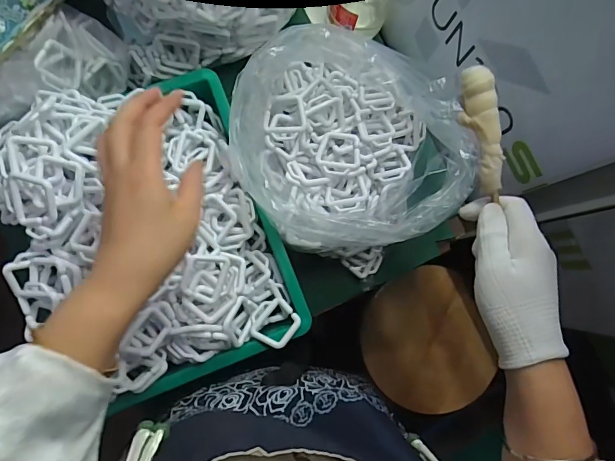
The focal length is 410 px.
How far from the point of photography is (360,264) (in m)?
0.56

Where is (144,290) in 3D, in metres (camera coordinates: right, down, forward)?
(-0.117, 0.043, 0.295)

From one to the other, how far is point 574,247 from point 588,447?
217mm

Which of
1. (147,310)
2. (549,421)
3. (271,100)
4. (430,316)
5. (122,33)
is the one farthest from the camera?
(430,316)

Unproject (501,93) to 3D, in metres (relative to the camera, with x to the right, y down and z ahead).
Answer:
(0.210, -0.148, 0.444)

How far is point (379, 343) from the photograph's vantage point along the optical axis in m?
0.83

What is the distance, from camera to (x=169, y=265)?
0.30 m

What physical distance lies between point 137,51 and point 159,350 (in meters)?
0.38

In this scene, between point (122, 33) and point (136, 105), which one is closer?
point (136, 105)

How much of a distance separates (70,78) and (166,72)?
11.3 centimetres

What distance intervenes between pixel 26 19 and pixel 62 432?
0.45m

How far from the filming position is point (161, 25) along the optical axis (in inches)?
19.52

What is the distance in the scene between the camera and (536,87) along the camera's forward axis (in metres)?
0.40

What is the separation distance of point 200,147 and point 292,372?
0.931 ft

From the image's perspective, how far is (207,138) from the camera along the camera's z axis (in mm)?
499

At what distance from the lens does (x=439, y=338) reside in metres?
0.82

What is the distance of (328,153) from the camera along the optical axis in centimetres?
52.0

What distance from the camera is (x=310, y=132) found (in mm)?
500

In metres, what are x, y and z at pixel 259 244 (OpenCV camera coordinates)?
(-0.062, 0.017, 0.529)

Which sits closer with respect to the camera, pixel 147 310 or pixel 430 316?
pixel 147 310

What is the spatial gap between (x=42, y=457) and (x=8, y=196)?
0.27 m

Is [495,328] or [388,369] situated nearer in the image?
[495,328]

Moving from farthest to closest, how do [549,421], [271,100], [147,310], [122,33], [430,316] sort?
1. [430,316]
2. [122,33]
3. [271,100]
4. [147,310]
5. [549,421]
